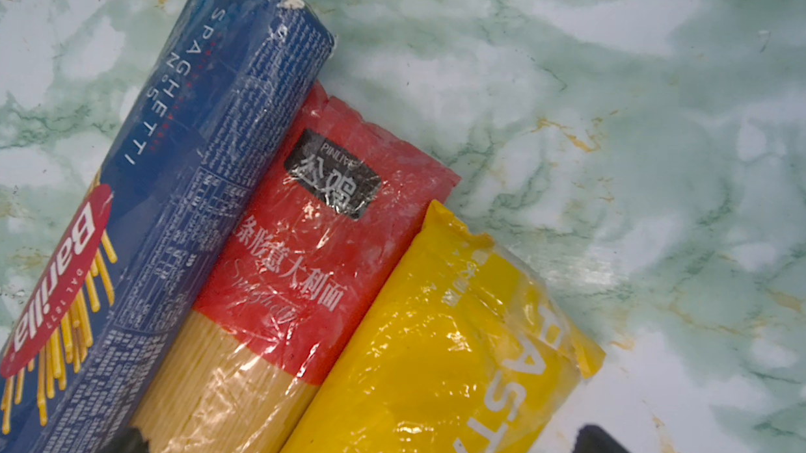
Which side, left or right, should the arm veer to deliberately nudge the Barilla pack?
Left
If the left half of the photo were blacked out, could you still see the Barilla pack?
No
